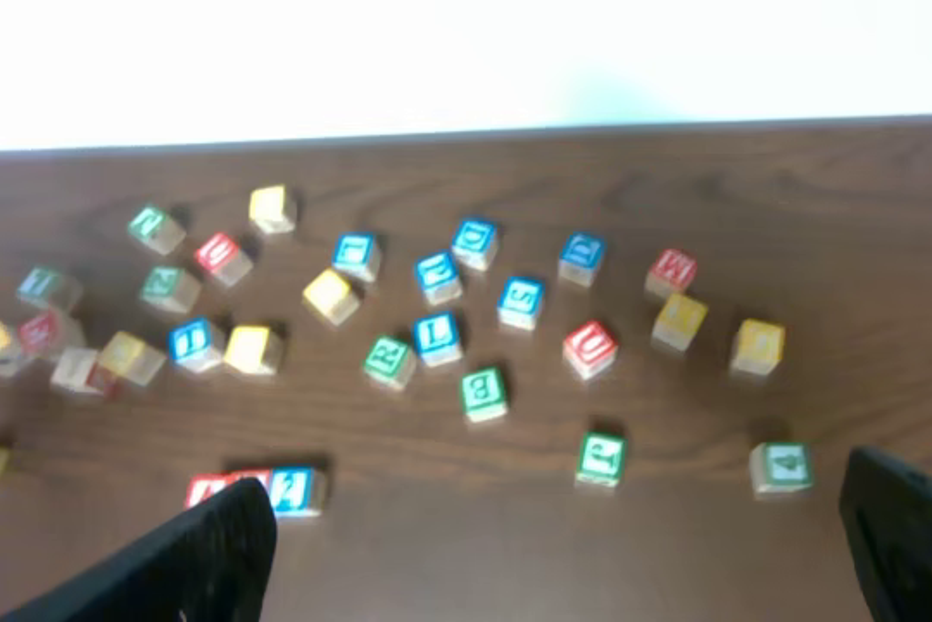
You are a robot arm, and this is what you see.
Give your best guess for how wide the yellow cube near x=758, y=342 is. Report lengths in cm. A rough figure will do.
4 cm
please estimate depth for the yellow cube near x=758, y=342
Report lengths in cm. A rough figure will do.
43 cm
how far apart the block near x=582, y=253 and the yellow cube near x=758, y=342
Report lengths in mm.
157 mm
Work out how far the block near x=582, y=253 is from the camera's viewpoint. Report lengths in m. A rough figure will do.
0.47 m
